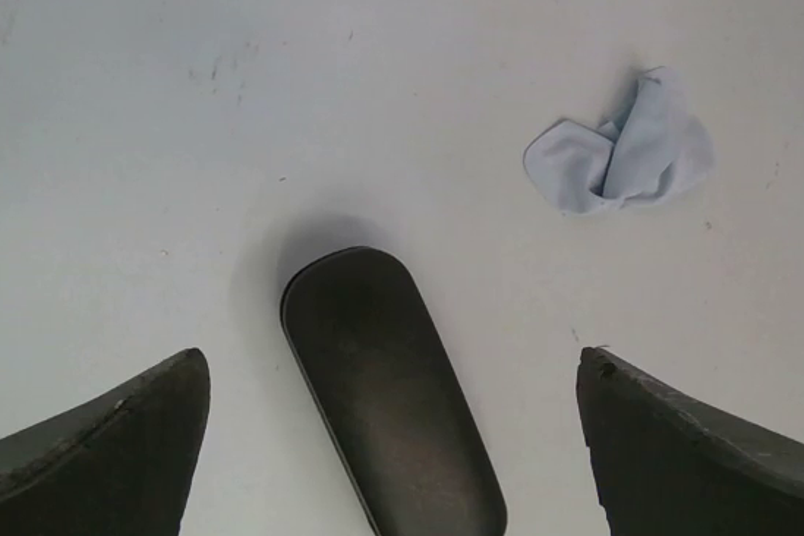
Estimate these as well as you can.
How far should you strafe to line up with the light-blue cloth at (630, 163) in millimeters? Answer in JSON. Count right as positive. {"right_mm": 127}
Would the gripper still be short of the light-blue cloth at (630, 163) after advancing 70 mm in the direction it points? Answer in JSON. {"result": true}
